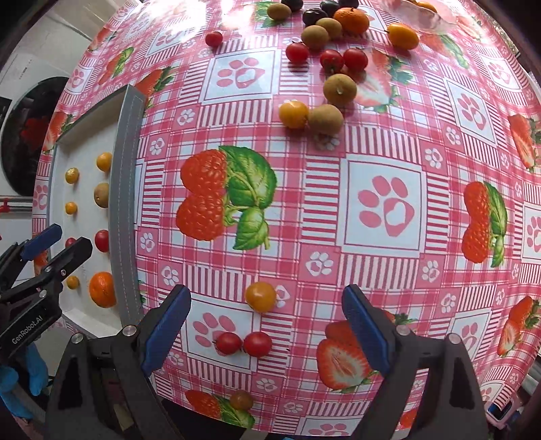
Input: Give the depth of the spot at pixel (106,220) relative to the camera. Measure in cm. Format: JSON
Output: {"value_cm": 18.8}
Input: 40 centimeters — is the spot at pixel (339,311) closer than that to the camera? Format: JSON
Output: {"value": true}
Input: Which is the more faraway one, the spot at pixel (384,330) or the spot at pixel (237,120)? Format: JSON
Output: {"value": "spot at pixel (237,120)"}
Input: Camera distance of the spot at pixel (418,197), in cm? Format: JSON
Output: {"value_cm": 12.9}
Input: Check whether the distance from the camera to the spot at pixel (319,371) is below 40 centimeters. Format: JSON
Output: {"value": true}
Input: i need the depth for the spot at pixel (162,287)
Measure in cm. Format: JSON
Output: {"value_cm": 17.6}
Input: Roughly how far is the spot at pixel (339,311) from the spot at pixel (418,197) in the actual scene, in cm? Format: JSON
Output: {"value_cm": 10.9}
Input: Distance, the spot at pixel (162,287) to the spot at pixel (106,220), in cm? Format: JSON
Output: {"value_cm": 10.8}
